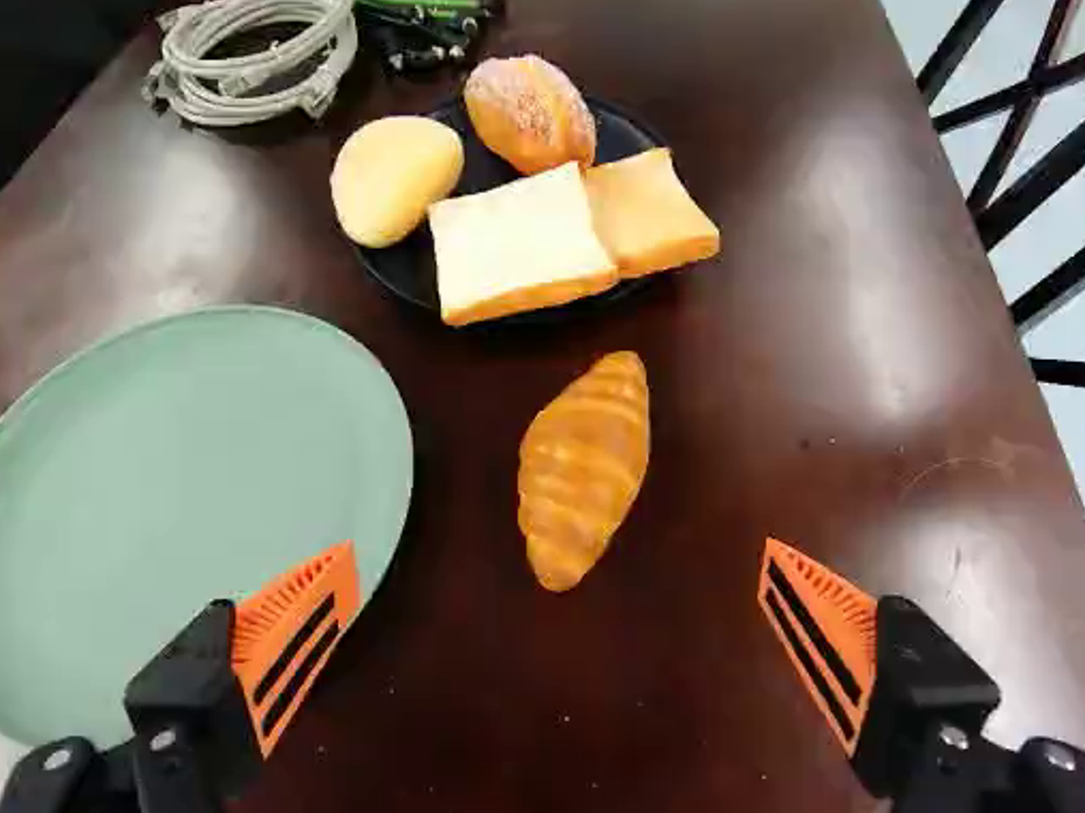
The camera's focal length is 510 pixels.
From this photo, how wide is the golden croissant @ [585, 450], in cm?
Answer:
6.3 cm.
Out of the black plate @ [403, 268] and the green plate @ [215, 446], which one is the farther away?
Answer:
The black plate.
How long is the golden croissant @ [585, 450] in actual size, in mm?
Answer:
121 mm.
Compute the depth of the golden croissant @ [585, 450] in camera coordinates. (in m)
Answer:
0.258 m.
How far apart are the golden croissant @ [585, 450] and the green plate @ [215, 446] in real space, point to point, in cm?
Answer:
22.3 cm.
